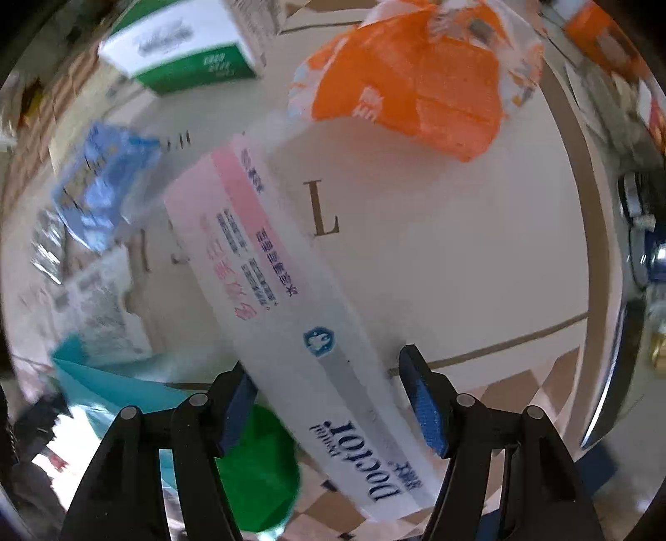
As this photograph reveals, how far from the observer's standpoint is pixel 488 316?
12.1 cm

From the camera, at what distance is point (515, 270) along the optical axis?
0.386 ft

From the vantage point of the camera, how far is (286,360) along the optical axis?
0.10 metres

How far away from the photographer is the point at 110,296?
0.13 metres

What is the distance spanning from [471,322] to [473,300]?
1.2 cm

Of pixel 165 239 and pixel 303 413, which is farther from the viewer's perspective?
pixel 165 239

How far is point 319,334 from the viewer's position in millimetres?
97

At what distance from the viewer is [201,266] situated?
0.10 meters

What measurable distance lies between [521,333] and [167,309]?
8.42 inches

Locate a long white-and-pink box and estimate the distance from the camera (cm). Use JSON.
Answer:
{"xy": [291, 307], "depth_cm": 9.7}

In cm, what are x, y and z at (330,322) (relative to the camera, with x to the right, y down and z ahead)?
(0.0, 1.5, 9.7)

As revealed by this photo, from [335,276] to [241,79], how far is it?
0.454 ft

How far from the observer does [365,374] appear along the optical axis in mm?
98

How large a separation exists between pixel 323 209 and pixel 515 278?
0.11m

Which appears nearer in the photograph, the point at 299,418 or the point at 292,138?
the point at 299,418

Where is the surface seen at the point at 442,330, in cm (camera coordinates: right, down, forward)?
(5.9, 2.4, 12.3)

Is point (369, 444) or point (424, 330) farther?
point (424, 330)

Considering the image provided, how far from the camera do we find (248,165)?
0.10 m
